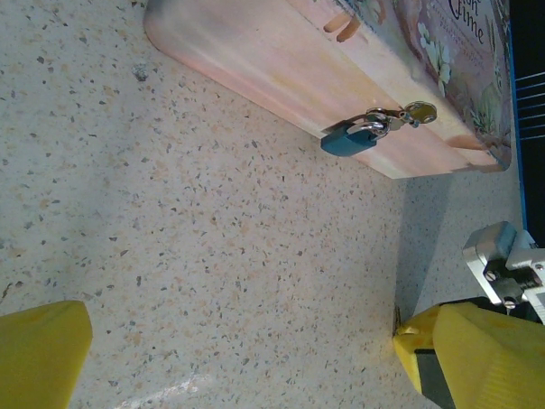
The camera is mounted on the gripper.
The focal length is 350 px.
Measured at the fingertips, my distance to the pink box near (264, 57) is 114 mm.
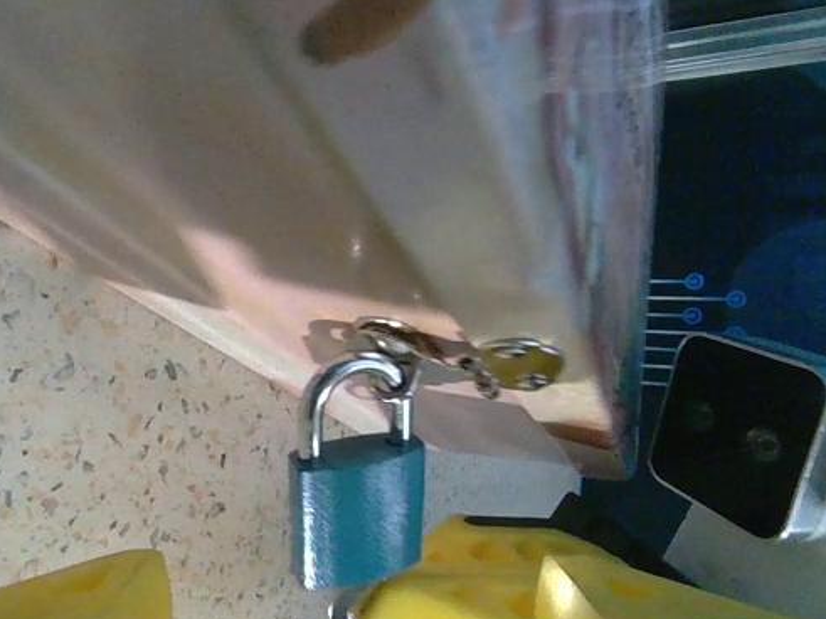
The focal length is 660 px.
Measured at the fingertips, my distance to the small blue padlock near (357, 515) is 18 mm.
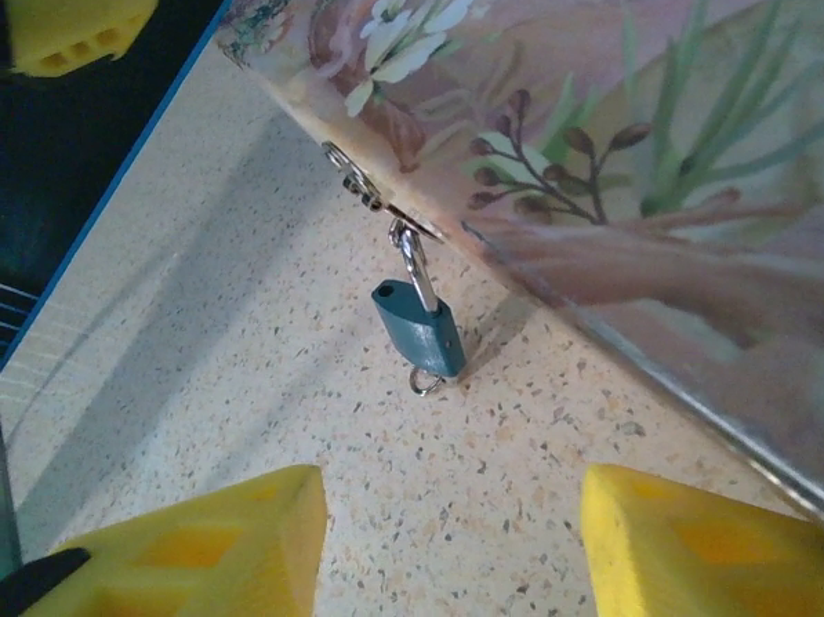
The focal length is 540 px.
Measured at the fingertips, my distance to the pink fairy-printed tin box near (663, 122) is 67 mm.
